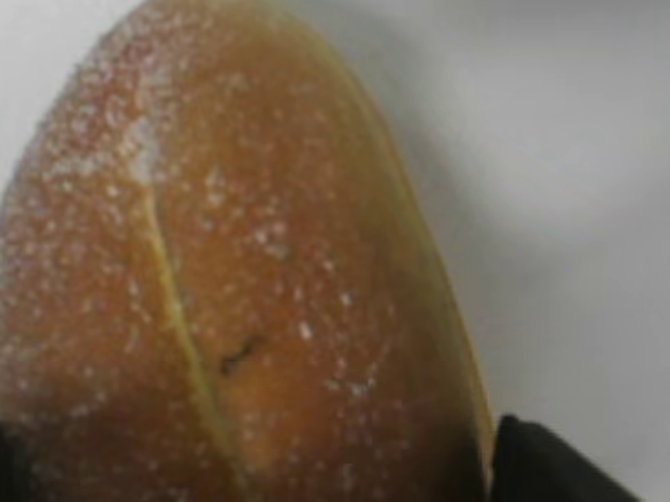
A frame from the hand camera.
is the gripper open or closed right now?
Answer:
it's open, with its dark tips spread out to either side of the item.
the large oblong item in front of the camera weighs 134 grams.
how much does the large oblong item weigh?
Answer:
it weighs 134 grams.
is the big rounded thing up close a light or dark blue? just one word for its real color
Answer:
orange-brown
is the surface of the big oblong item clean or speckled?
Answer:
speckled with white bits
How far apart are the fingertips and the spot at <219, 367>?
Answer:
About 0.025m from the spot at <219, 367>.
